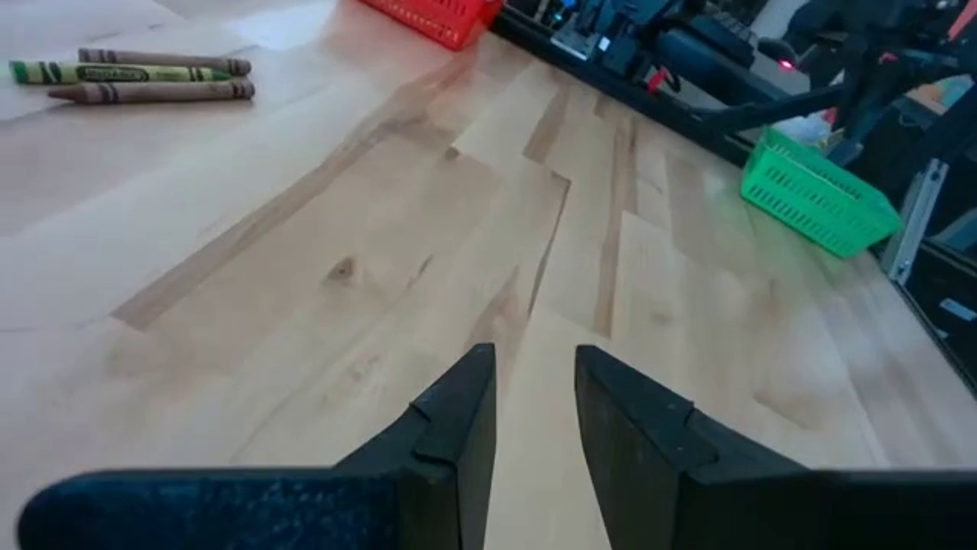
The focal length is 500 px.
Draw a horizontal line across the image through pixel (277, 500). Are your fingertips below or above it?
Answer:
Above.
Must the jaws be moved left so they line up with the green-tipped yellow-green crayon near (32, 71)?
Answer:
Yes.
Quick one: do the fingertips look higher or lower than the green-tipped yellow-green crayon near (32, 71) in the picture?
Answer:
Lower.
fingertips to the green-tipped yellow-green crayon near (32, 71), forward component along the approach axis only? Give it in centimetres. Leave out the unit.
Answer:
13.4
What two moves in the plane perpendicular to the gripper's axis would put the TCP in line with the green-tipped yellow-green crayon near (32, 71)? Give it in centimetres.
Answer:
left 21.0, then up 6.8
